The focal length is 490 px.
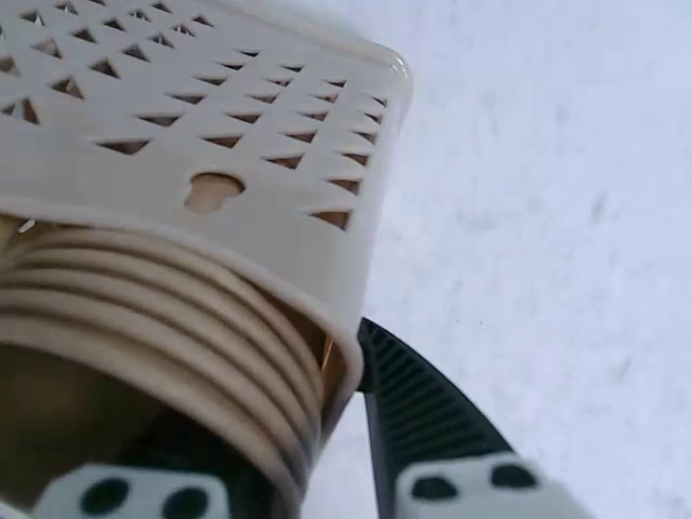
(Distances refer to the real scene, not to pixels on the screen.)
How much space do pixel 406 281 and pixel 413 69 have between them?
104 millimetres

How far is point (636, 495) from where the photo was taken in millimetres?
264

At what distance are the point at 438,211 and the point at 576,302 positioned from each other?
8.5 cm

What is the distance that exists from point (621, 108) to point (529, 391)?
14.8 cm

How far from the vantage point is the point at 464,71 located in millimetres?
233

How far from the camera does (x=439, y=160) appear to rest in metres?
0.240

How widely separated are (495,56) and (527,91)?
0.022m

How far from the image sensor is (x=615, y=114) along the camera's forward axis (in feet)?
0.767

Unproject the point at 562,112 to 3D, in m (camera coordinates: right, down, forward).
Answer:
(0.099, -0.070, 0.234)

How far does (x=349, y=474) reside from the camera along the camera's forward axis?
0.871 feet

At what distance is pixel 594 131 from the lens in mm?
235

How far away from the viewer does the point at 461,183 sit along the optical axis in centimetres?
24.2

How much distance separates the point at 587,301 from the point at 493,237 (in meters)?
0.058

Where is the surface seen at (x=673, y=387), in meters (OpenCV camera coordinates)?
(0.165, 0.066, 0.254)

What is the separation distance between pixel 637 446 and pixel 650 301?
0.079m

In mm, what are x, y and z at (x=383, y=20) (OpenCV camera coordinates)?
(13, -113, 231)

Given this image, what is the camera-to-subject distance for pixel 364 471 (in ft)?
0.867

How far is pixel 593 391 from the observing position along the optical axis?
0.256m
